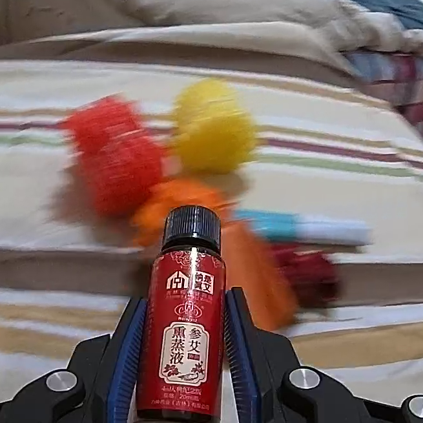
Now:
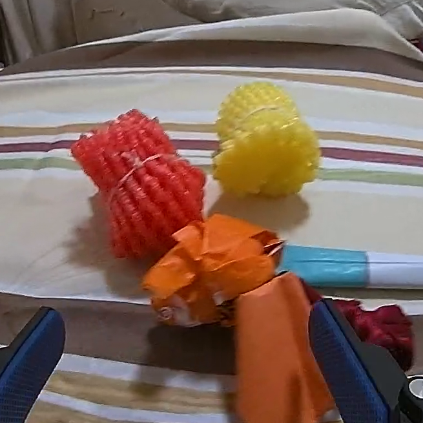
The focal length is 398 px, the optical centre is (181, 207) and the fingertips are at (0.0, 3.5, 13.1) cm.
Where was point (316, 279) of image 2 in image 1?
[257, 234]
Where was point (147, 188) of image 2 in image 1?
[124, 158]
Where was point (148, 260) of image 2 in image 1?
[120, 219]
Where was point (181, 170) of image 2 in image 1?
[152, 144]
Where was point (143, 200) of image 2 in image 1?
[120, 167]
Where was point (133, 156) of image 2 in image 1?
[112, 131]
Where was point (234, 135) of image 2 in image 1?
[192, 121]
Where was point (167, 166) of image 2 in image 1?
[140, 141]
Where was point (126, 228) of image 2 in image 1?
[106, 190]
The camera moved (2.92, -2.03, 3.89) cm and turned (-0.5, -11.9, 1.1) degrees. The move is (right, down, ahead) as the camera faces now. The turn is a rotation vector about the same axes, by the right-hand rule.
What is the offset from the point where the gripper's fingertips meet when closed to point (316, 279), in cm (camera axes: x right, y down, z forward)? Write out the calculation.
In image 1: (257, 234)
Lens distortion: too large to triangulate
Estimated depth ≈ 16.8 cm
Right of the camera ≈ 6.0 cm
Down from the camera ≈ 3.2 cm
Offset = (right, down, depth) - fingertips = (6.0, 3.2, 16.8) - (0.0, 3.5, 13.1) = (6.0, -0.3, 3.7) cm
Between the fingers? no
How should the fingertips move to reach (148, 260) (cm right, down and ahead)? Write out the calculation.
In image 1: (120, 219)
Lens distortion: small
Without the rotation = (120, 219) rotated by (0.5, 11.9, -1.1) degrees = (203, 216)
Parallax in x = 203 - 148 = 55 px
Pixels from centre = 203 - 181 = 22 px
Depth = (focal length * move right - pixels from centre * move ahead) / parallax = (398 * 2.92 - 22 * 3.89) / 55 = (1162.16 - 85.58) / 55 = 1076.58 / 55 = 19.6 cm
Right of the camera = (x - centre x) * depth / focal length = (148 - 181) * 19.6 / 398 = -1.6 cm
Down from the camera = (y - centre y) * depth / focal length = (260 - 207) * 19.6 / 398 = 2.6 cm
Offset = (right, down, depth) - fingertips = (-1.6, 2.6, 19.6) - (0.0, 3.5, 13.1) = (-1.6, -0.9, 6.5) cm
Between the fingers? no
